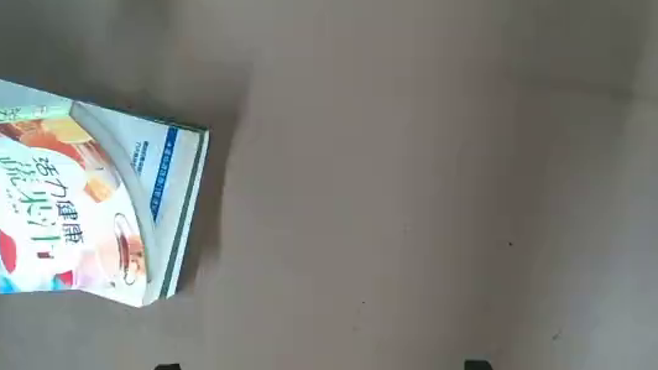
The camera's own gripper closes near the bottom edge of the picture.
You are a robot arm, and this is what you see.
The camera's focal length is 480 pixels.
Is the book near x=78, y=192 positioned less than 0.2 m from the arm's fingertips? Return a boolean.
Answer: False
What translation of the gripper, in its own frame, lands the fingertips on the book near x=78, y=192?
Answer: Left by 0.240 m, then up by 0.028 m, then forward by 0.276 m
